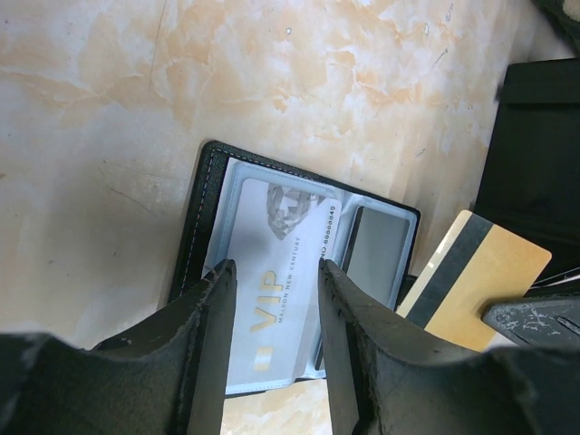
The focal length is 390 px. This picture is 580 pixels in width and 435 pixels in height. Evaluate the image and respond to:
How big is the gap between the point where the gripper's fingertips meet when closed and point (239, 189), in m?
0.033

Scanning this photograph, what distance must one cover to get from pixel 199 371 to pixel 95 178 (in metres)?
0.072

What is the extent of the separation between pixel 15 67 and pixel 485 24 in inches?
10.71

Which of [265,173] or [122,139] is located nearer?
[122,139]

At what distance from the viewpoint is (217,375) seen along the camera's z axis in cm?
10.4

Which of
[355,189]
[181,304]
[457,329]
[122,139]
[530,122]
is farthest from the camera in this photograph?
[530,122]

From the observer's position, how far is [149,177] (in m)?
0.132

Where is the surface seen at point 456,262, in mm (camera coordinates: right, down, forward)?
(90, 24, 215)

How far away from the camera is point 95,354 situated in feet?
0.129

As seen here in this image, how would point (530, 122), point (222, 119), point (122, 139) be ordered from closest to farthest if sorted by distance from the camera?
point (122, 139), point (222, 119), point (530, 122)

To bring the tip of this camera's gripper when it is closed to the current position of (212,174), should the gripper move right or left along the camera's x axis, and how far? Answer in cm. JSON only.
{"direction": "left", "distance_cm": 2.3}

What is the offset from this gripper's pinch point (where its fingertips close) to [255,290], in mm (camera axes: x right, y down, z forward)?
(-9, 11, 12)

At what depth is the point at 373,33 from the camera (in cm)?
19.2

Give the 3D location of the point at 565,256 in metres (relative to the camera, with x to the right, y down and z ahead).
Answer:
(0.176, 0.025, 0.254)

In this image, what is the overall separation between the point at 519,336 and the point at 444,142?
0.123 meters

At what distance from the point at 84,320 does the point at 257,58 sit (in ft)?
0.371

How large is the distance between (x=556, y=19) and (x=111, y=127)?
15.08 inches

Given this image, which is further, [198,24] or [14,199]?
[198,24]

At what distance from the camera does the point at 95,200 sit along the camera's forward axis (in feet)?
0.398

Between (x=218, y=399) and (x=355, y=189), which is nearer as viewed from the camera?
(x=218, y=399)

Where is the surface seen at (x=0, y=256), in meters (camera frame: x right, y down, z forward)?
(-0.082, 0.011, 0.107)

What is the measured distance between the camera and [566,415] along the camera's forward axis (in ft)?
0.099

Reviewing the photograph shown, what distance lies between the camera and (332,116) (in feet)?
0.604

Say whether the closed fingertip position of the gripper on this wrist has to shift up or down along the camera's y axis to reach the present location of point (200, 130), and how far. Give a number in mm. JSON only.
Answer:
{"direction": "up", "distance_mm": 51}

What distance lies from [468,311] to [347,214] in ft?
0.311

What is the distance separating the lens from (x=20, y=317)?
0.372 ft

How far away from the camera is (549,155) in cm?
26.9
